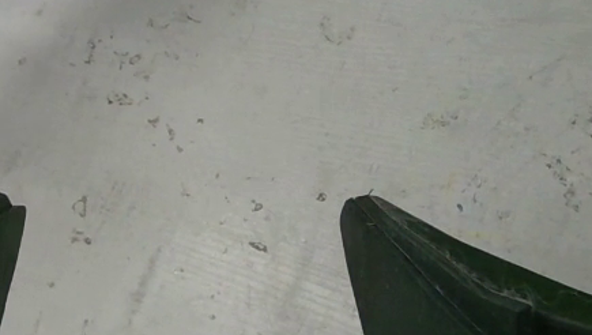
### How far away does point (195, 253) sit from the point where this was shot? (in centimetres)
34.2cm

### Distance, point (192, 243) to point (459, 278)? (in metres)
0.264m

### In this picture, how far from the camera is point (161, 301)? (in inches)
13.2in

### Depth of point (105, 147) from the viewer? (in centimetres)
38.1cm

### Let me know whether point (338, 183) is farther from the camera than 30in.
nope

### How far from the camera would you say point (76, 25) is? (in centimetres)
43.1cm

